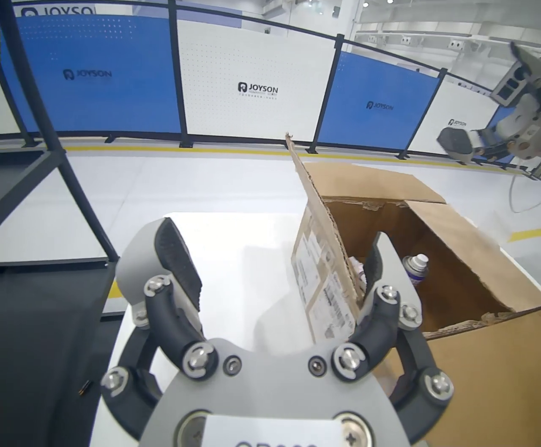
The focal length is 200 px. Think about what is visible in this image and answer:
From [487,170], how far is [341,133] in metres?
2.70

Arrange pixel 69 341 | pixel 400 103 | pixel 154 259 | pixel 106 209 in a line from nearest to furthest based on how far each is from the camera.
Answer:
1. pixel 154 259
2. pixel 69 341
3. pixel 106 209
4. pixel 400 103

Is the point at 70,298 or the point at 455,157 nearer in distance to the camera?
the point at 455,157

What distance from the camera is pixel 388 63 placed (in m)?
2.00

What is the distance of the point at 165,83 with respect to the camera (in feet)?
5.57

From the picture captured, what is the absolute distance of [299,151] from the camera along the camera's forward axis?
2.42 m

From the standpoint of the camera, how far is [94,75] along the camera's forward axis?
4.985 feet

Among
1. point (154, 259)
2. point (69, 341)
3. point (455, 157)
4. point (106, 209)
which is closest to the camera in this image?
point (154, 259)

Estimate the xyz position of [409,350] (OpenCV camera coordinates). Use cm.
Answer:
(4.9, 4.7, 7.1)

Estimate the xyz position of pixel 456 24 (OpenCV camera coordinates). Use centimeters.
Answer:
(307.7, -339.0, 291.6)

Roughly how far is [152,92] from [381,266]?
230.4 cm

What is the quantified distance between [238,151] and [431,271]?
212.2 centimetres

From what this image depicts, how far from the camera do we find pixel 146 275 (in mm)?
81

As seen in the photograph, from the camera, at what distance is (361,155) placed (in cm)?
257.8

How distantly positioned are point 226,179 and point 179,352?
5.922 feet

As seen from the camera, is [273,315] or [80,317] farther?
[80,317]

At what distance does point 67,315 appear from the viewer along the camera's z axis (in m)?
0.46

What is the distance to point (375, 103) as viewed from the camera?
2.26 meters

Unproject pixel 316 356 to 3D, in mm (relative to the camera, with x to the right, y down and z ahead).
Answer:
(12, 40, 59)

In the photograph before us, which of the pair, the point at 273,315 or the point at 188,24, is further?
the point at 188,24

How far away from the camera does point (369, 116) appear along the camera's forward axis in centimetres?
235.5

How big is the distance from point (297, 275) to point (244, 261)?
112 millimetres

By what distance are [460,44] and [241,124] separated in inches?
164.31
